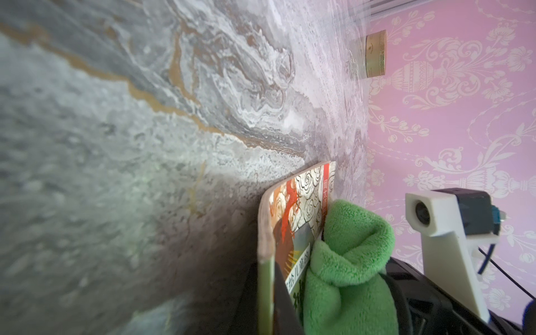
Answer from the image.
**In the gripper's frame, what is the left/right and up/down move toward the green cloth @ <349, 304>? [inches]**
right by 2.3 in and down by 2.1 in

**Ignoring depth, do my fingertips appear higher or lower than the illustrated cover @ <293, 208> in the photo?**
lower

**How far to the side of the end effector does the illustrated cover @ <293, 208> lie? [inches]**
right by 0.8 in

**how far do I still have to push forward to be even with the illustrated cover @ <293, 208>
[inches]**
1.8 in

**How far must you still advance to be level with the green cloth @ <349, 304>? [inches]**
0.6 in

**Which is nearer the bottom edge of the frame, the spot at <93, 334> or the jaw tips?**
the spot at <93, 334>

